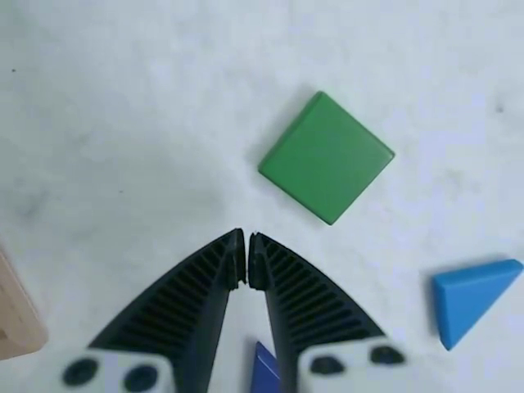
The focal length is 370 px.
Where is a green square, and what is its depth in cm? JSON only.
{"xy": [326, 157], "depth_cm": 13.5}
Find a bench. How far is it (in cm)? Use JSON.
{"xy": [123, 98], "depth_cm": 13.9}
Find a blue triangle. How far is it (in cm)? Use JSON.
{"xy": [472, 296], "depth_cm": 15.5}
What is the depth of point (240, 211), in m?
0.151
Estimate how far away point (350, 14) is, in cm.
13.0
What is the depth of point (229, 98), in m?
0.139
